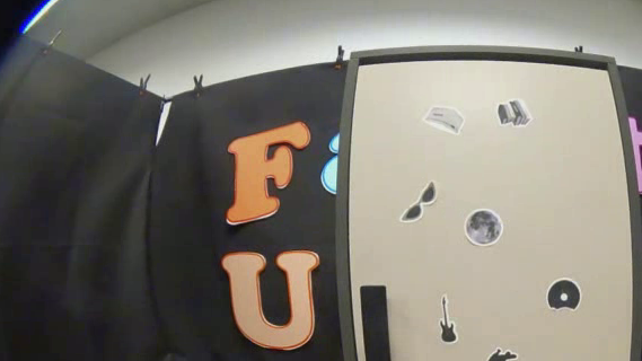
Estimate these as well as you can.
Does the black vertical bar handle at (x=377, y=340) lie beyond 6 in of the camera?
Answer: yes
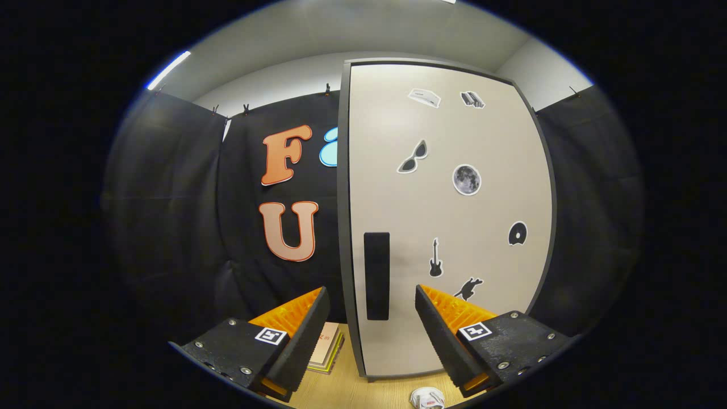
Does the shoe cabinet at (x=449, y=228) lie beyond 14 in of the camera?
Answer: no
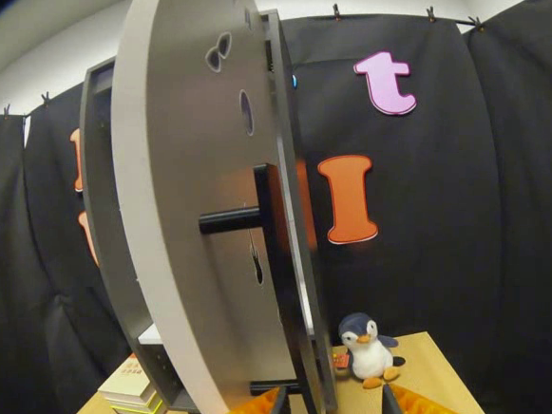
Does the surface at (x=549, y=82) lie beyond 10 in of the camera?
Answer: yes
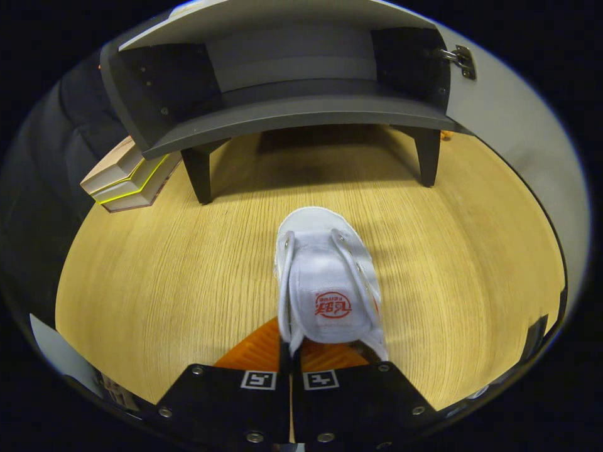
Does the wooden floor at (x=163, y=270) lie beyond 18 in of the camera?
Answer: no
